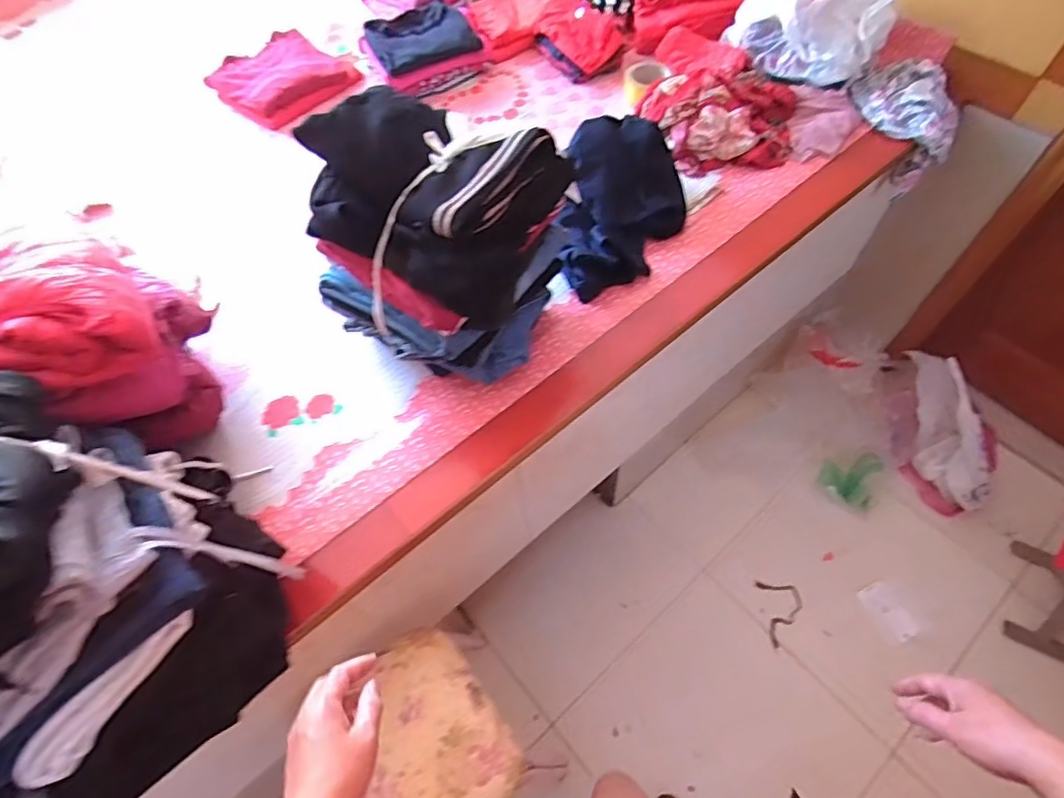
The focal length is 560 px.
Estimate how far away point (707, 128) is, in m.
0.994
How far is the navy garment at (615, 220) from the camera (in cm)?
91.1
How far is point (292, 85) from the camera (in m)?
1.221
